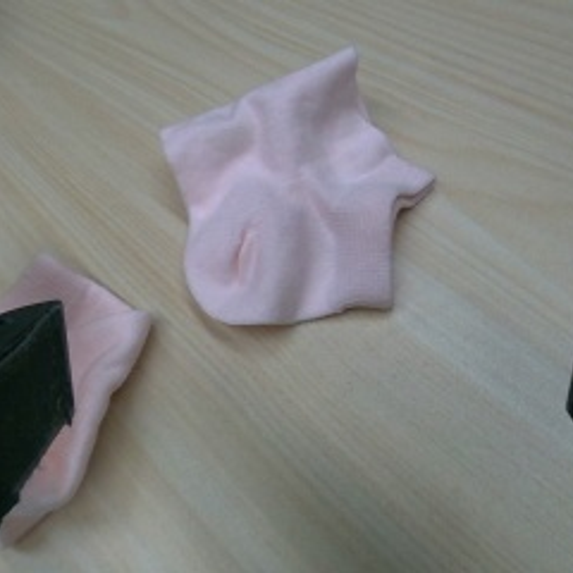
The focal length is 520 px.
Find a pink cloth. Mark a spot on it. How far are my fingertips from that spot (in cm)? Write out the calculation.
Where the fingertips would meet: pixel (311, 326), depth ≈ 11.2 cm
Pink cloth: pixel (299, 185), depth ≈ 17.5 cm
Forward = object depth - fingertip depth = 17.5 - 11.2 = 6.3 cm
Right of the fingertips ≈ 0.1 cm
Down from the fingertips ≈ -4.3 cm
Distance = sqrt(forward^2 + right^2 + down^2) = sqrt(6.3^2 + 0.1^2 + (-4.3)^2) = 7.6 cm
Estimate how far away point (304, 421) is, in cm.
15.3
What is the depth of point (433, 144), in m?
0.198
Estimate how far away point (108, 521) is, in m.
0.148
